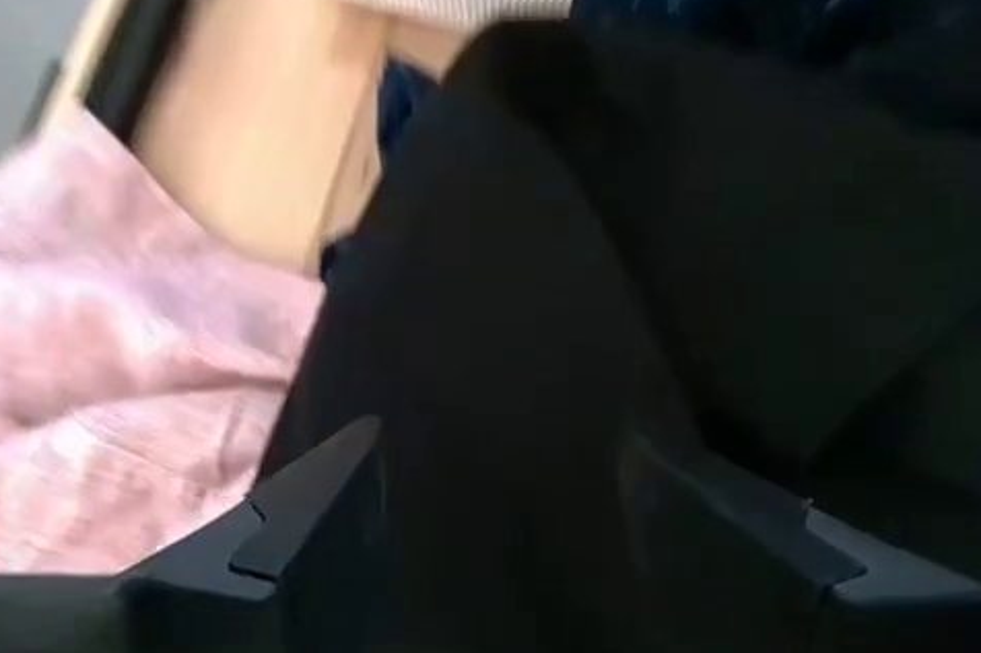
Question: Looking at the image, is the pink garment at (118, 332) situated on the gripper's left or right?
Answer: left

Question: What's the camera depth reading for the pink garment in mm? Roughly is fine.
Answer: 227 millimeters

